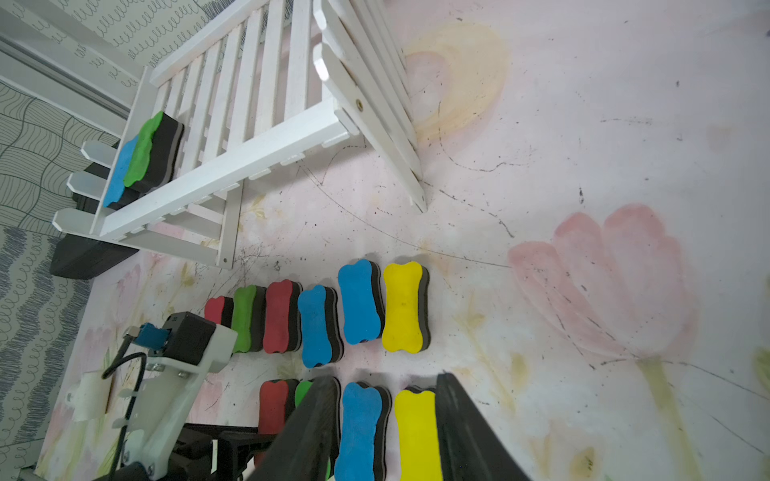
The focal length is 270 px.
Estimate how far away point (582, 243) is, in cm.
20.4
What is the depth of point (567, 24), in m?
0.26
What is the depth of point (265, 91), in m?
0.21
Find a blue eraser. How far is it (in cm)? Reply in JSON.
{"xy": [359, 276], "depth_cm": 26.3}
